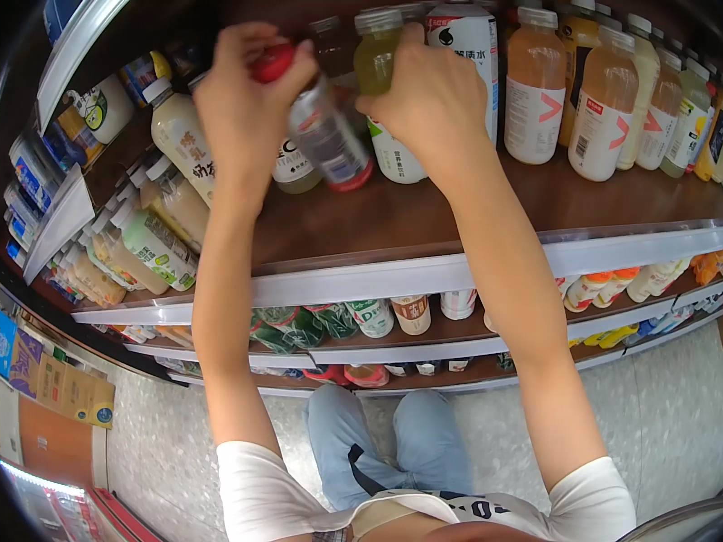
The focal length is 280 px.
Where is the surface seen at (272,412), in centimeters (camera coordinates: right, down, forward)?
(-37.0, 57.2, 99.1)

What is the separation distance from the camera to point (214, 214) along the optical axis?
185 mm

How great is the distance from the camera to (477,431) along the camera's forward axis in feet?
2.549

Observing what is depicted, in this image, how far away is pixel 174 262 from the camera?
345 millimetres

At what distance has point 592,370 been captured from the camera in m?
0.744

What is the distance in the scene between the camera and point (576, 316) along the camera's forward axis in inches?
18.12

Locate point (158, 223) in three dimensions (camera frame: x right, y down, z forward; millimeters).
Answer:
(-289, -66, 314)

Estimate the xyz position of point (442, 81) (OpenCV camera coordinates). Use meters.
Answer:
(0.049, -0.119, 0.139)

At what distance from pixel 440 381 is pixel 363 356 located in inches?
13.49

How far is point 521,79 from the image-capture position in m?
0.197

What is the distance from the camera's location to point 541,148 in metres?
0.238

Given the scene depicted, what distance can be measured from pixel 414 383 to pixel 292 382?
0.418 m

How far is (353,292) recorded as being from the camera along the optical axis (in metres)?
0.274

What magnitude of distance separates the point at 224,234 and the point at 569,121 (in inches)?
15.14

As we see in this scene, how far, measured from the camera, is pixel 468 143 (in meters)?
0.142
